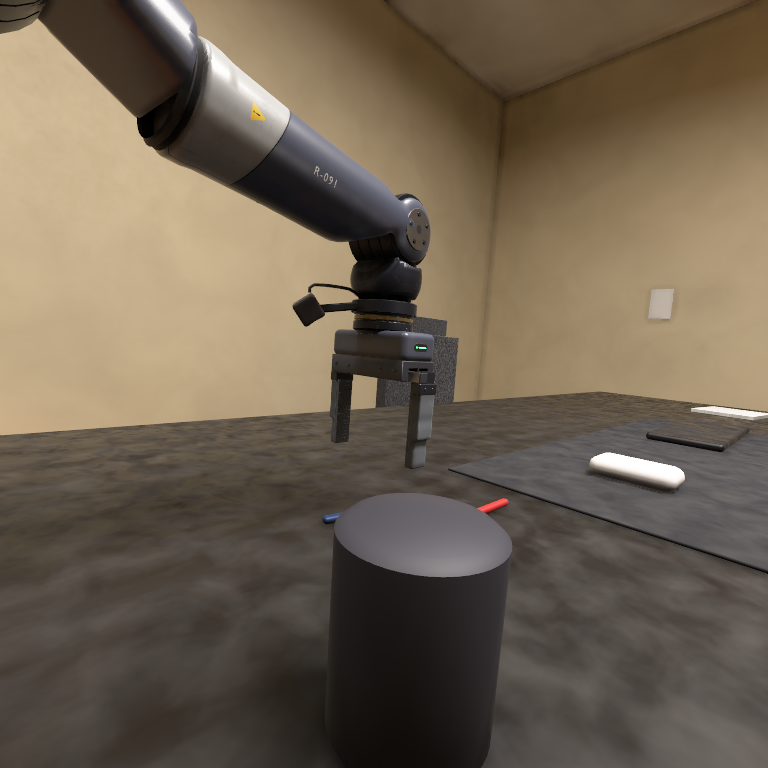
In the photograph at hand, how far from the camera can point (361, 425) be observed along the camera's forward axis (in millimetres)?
971

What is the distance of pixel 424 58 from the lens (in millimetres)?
2729

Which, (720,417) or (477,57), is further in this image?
(477,57)

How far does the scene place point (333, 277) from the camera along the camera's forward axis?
2434 millimetres

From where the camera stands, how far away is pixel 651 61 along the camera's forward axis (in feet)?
8.65

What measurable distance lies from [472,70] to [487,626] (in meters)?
3.72

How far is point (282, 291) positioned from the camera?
87.43 inches

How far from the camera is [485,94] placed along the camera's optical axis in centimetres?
320.3

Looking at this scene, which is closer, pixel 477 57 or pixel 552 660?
pixel 552 660

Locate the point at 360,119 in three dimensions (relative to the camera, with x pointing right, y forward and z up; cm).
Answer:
(-13.5, 243.8, 151.5)

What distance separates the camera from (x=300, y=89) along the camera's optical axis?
7.090 feet

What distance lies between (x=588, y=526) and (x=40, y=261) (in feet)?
6.27

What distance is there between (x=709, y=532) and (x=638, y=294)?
267.0cm

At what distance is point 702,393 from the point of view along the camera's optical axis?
247.8cm

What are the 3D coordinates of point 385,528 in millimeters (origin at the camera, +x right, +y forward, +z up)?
(1, 191, -65)

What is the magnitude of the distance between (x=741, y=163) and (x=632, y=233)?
59.2 centimetres

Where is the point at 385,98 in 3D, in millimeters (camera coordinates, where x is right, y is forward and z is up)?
(9, 2547, 1708)

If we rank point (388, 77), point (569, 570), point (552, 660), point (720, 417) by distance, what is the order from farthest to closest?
point (388, 77) > point (720, 417) > point (569, 570) > point (552, 660)

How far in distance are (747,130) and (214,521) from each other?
3.24 metres

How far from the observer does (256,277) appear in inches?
83.19

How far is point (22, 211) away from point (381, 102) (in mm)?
1946

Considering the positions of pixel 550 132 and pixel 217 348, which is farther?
pixel 550 132

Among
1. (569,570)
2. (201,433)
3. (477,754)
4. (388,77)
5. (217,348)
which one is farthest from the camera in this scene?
(388,77)
